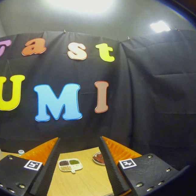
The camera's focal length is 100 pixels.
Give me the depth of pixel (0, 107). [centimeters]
About 42.4cm.

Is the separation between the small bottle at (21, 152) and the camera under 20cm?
nope

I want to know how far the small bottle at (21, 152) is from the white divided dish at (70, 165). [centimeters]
It's about 33.2cm.

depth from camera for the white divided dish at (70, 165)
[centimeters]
Approximately 48.6cm.

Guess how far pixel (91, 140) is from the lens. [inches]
Looks like 31.5in.

